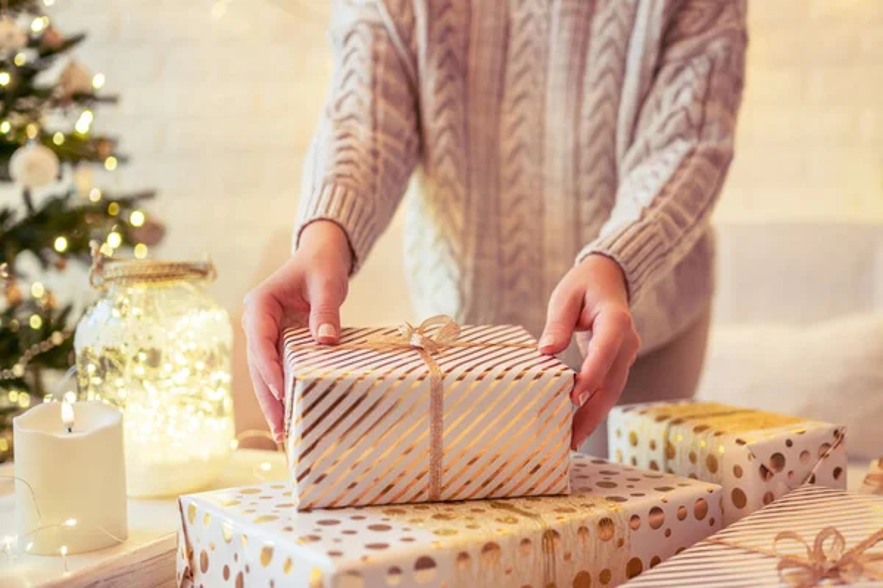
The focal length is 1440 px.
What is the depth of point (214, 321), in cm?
156.0
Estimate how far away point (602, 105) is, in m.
1.68
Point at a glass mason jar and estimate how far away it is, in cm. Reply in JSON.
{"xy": [159, 369], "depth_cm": 150.1}
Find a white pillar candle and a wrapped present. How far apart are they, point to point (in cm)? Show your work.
White pillar candle: at (69, 478), depth: about 121.4 cm
Wrapped present: at (426, 416), depth: about 112.2 cm
Offset across the image: about 30.6 cm
Depth offset = 121.4 - 112.2 = 9.2 cm
Straight-line distance = sqrt(offset across the image^2 + depth offset^2) = sqrt(30.6^2 + 9.2^2) = 32.0 cm
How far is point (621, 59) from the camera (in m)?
1.67
